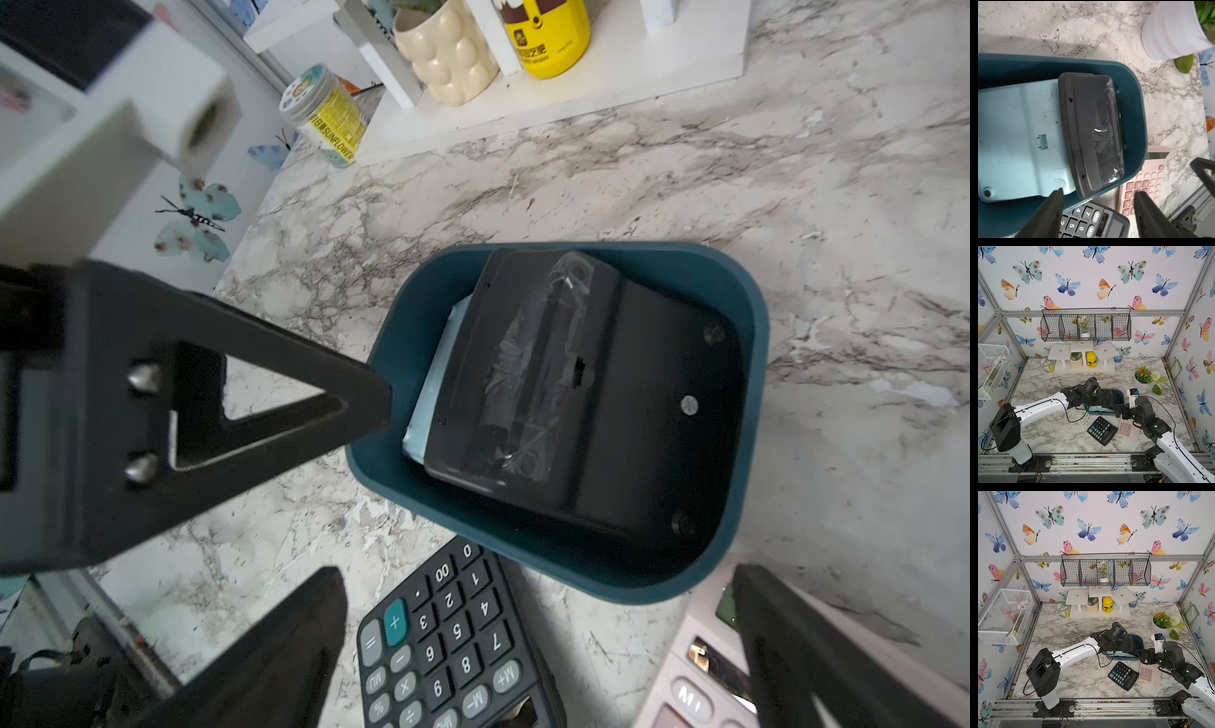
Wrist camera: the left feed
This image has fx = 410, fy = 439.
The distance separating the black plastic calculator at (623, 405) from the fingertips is 10.8 cm.
